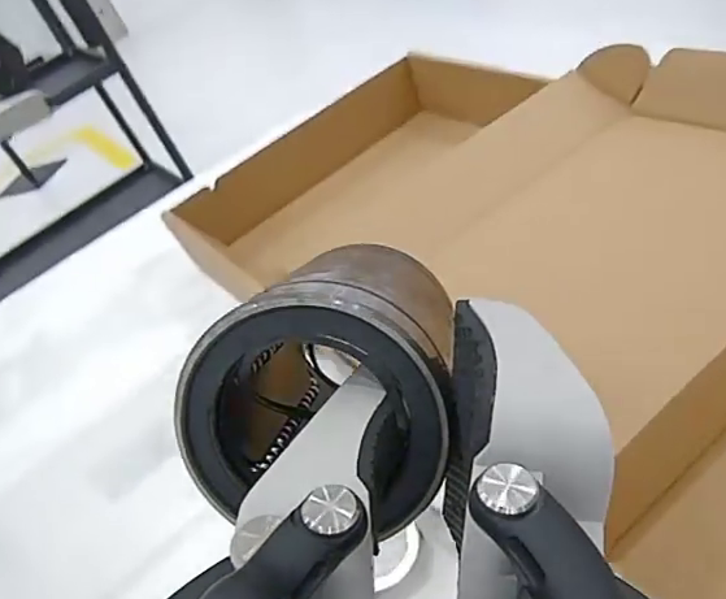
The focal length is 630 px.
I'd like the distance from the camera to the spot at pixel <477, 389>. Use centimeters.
About 11.0 cm from the camera.

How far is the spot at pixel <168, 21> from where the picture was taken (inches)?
Approximately 167.6 in.

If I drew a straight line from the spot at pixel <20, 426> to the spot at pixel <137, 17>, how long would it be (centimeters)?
Looks like 459.2 cm.

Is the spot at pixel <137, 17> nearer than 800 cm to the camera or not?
yep

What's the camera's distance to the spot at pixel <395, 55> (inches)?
Estimated at 104.6 in.

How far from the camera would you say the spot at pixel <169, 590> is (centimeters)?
38.9 cm.

